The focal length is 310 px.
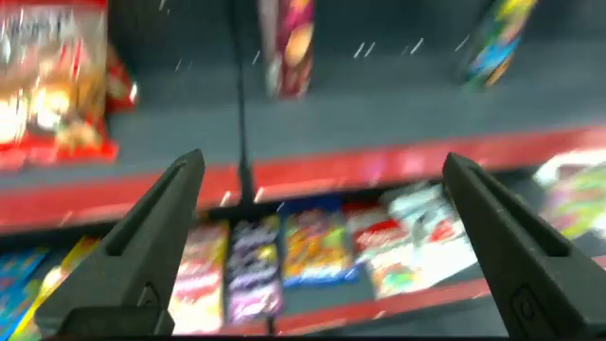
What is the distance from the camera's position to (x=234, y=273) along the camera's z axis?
68.7 cm

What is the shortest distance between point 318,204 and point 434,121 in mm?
438

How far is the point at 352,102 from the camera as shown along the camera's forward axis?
1.517 feet

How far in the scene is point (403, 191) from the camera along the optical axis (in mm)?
832

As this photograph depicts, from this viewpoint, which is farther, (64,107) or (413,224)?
(413,224)

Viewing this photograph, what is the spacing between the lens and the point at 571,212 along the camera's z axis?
0.74 m

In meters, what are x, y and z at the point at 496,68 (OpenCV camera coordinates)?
(0.301, -0.168, 0.477)

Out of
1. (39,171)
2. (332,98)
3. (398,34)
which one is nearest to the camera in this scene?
(39,171)

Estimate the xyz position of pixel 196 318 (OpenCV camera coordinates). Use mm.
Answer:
(-211, 283, 618)

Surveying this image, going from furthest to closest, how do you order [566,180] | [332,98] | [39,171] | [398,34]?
[566,180] → [398,34] → [332,98] → [39,171]

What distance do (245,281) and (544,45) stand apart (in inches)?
31.97

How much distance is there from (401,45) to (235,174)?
1.474ft

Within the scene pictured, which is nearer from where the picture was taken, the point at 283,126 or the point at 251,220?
the point at 283,126

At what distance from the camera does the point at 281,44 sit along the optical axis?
41.6 cm

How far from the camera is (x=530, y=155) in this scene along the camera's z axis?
40.9 cm

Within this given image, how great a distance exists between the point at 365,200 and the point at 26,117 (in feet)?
2.32

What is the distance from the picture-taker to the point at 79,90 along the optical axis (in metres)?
0.38

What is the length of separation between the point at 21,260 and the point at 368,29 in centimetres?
91.1

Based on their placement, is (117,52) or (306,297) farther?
(306,297)

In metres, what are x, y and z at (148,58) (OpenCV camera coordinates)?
(-0.273, -0.210, 0.546)

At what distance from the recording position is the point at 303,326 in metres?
0.64

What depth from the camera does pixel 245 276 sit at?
0.68 meters

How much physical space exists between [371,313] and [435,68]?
505 mm
